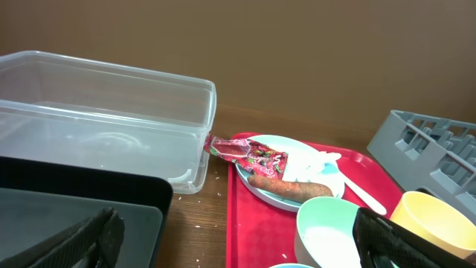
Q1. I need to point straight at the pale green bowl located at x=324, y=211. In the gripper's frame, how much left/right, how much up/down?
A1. Right 10.7 centimetres, then down 14.6 centimetres.

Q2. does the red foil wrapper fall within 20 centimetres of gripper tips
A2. No.

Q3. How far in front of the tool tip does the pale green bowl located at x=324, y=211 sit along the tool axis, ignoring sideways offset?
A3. 15.7 centimetres.

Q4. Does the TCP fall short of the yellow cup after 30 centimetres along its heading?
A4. No.

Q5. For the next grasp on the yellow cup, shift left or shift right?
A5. Right.

